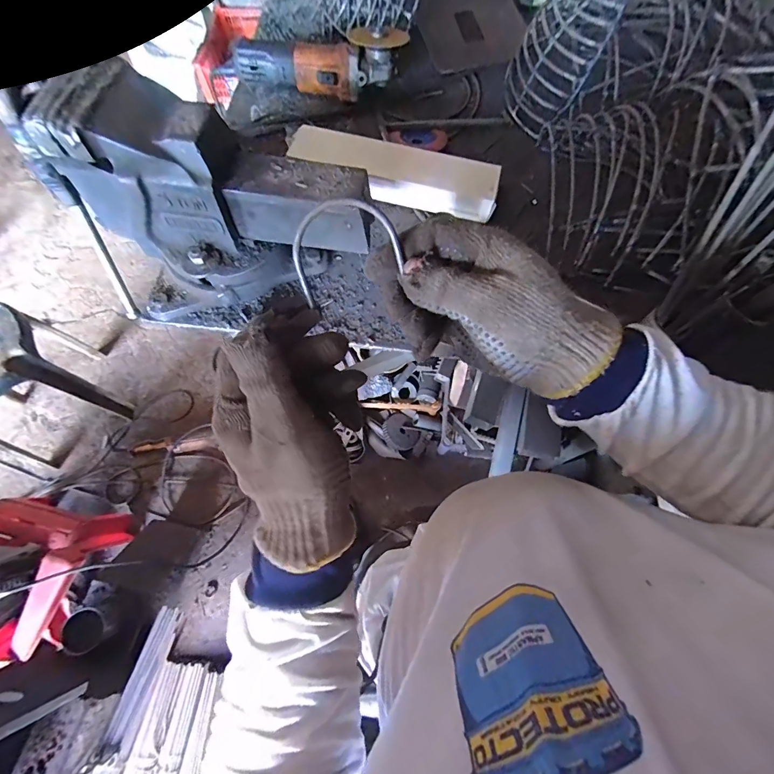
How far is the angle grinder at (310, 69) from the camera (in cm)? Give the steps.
Endpoints: (233, 57), (410, 38)
Real span ≈ 28.9 cm
Span in pixels = √((410 − 233)² + (57 − 38)²) = 178 px
Focal length ≈ 390 px
Depth = focal length × real span / span in pixels = 390 × 28.9 / 178 = 63.3 cm
